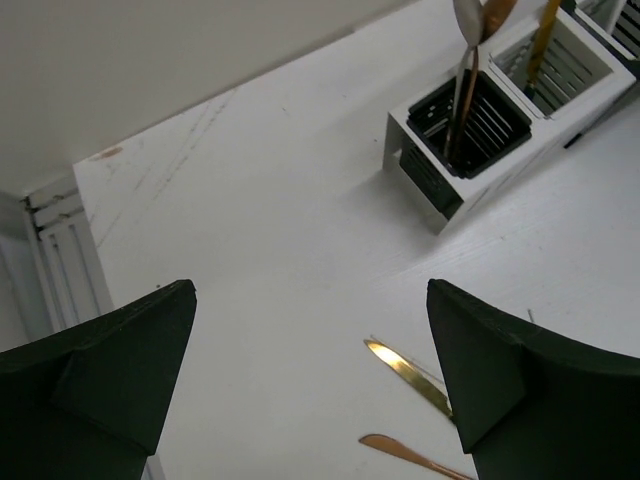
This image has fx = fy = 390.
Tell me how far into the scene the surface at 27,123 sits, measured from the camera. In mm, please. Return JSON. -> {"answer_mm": 436}
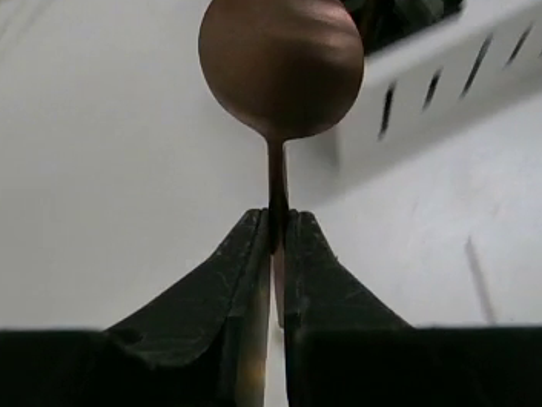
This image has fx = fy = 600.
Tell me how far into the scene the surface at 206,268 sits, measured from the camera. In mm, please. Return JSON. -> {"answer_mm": 105}
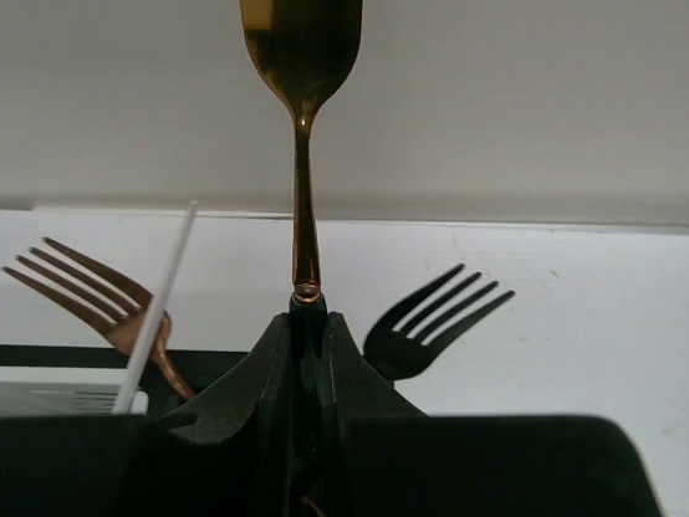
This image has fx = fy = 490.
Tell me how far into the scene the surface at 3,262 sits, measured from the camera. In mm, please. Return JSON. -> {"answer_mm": 384}
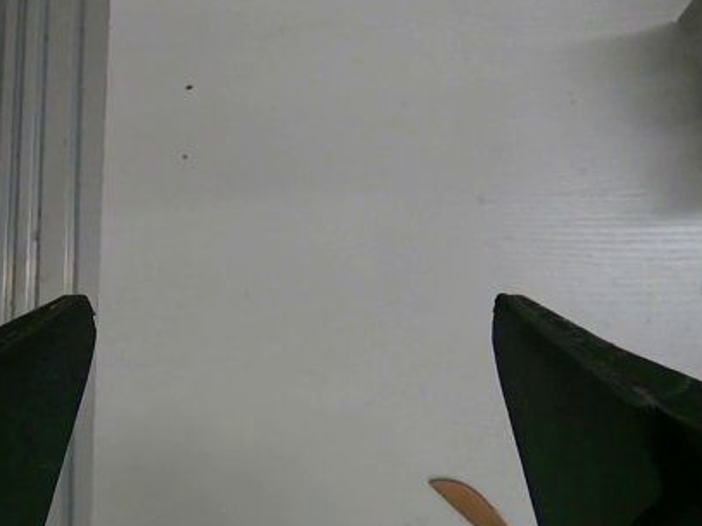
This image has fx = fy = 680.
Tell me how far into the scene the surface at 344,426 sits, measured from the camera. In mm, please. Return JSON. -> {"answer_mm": 407}
